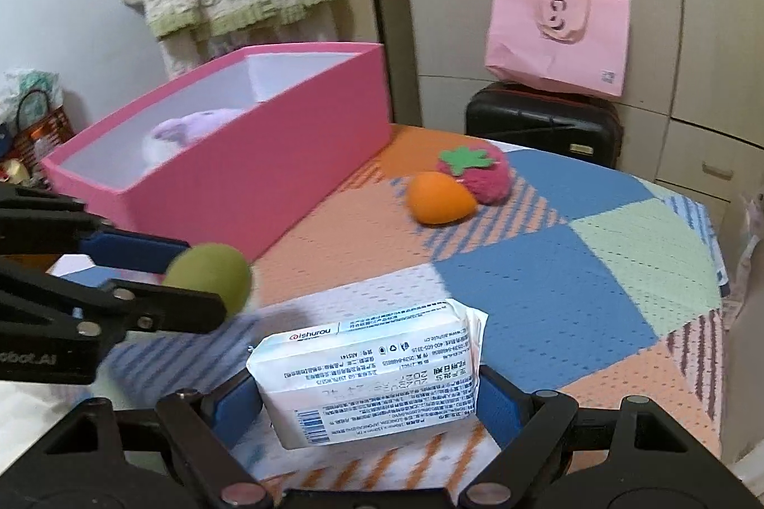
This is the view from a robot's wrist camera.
The span of the white tissue pack at column 400, row 370 along its longest direction is 7 cm.
Looking through the camera, the green sponge at column 208, row 267 is about 18 cm away.
A string stretched from the white tissue pack at column 400, row 370 to the patchwork cloth at column 593, row 269 would measure 21 cm.
The distance from the camera to the patchwork cloth at column 593, row 269 is 27 cm.
